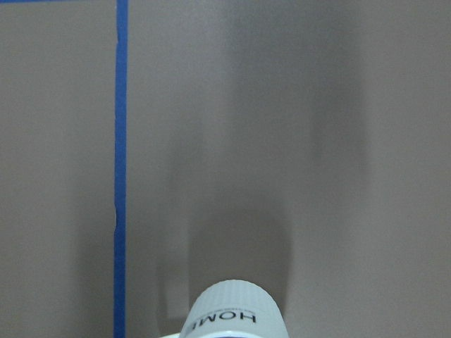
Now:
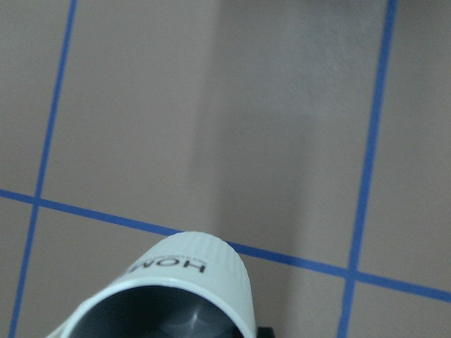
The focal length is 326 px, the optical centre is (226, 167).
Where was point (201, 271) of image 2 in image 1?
moved
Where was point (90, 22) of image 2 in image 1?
out of view
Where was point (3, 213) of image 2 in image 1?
out of view
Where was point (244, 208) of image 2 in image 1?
out of view
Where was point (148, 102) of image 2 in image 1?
out of view
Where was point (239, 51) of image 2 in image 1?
out of view
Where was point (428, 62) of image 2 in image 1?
out of view
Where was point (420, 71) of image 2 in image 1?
out of view
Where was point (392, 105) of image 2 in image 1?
out of view
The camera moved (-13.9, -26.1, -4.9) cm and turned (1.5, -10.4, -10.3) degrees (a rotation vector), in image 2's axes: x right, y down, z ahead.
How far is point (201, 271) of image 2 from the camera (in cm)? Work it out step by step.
In image 1: it moved, so can't triangulate
Depth ≈ 13.3 cm
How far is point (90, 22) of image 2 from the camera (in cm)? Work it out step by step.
In image 1: out of view, so can't triangulate
Depth ≈ 43.3 cm
